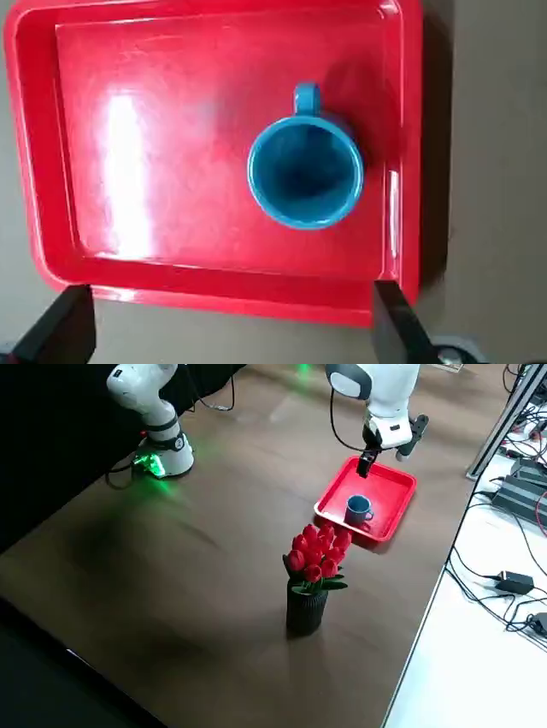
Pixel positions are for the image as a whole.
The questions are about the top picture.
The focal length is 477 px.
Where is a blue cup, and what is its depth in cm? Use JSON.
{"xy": [303, 170], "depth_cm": 37.2}
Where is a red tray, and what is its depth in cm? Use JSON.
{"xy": [152, 155], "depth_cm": 41.1}
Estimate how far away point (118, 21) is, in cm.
39.7
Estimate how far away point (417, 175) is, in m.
0.327
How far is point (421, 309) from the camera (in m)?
0.376
